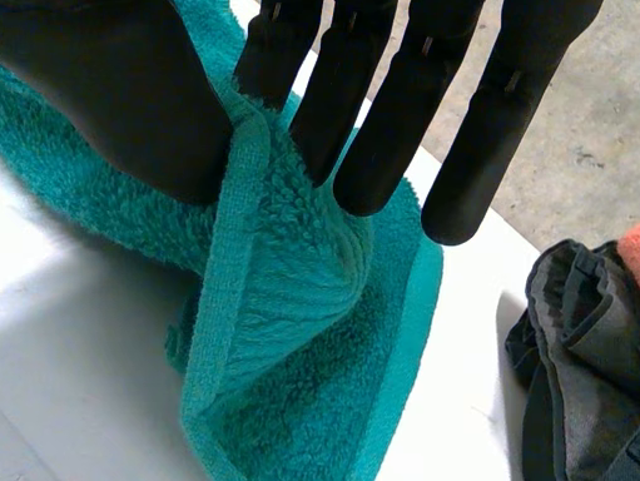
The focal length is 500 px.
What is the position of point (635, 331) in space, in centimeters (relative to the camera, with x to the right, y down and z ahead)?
(13.4, 3.9, 21.5)

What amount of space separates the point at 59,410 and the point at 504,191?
543 millimetres

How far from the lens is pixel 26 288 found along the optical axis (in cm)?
13.3

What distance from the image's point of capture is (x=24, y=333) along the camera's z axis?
0.12m

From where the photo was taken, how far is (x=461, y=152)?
0.13m

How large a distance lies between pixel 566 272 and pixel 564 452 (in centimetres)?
14.0

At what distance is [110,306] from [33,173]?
0.05 m

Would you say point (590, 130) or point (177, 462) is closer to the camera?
point (177, 462)

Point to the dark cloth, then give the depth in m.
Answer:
(593,396), 0.209 m

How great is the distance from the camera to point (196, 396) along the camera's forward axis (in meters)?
0.11

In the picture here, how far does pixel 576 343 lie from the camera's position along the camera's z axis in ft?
0.74

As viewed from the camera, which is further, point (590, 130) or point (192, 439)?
point (590, 130)

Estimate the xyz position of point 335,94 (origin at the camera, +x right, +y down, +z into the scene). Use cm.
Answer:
(0.4, -3.9, 13.3)

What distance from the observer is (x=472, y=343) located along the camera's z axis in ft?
0.92

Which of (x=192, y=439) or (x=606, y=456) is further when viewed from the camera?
(x=606, y=456)

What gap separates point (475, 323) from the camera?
0.30 meters

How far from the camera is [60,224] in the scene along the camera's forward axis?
0.512ft
